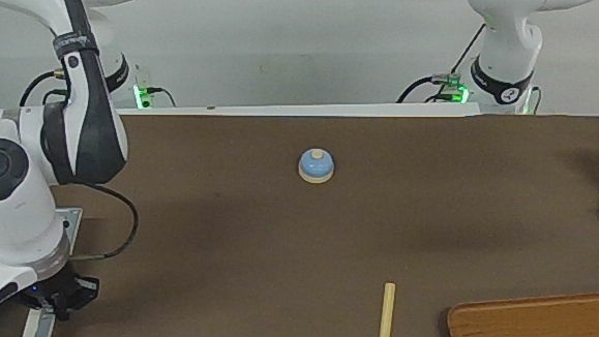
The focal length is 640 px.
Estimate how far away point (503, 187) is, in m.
1.14
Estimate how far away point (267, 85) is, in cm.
197.6
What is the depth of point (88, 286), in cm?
87.2
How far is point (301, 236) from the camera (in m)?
1.08
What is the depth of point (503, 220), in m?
1.10
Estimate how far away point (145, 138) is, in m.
1.21
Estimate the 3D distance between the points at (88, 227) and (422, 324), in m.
0.57
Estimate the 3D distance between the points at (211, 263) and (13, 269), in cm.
35.8
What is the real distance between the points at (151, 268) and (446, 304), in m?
0.48
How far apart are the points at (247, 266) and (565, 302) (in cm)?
50.7
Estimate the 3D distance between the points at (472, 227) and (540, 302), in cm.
17.4
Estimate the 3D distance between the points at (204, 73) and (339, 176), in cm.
94.2
